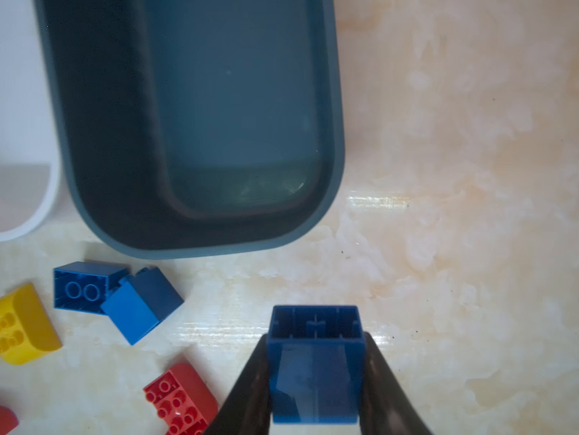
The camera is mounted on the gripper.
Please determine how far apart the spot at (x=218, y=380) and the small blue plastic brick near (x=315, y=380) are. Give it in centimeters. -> About 19.0 centimeters.
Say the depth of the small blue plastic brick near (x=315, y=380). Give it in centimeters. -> The small blue plastic brick near (x=315, y=380) sits about 8.0 centimeters away.
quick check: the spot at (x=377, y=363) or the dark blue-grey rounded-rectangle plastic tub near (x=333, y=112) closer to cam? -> The spot at (x=377, y=363) sits closer.
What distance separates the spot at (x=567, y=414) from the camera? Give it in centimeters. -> Somewhere near 18.2 centimeters.
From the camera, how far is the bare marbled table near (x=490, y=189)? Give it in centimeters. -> It's roughly 17.2 centimeters from the lens.
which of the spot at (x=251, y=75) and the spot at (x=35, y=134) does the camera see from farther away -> That would be the spot at (x=35, y=134).
